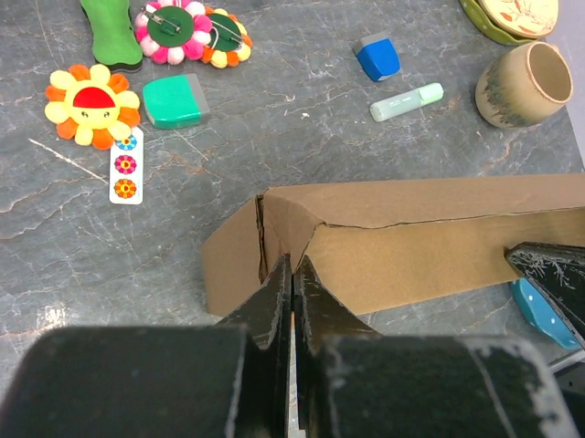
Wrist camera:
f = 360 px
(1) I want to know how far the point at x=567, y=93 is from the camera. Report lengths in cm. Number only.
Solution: 45.3
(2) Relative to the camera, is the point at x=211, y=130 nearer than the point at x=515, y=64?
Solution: yes
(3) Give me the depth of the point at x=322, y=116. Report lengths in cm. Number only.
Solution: 40.1
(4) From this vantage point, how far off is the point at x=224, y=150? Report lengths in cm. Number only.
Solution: 34.9
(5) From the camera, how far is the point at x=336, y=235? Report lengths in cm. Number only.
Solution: 17.2
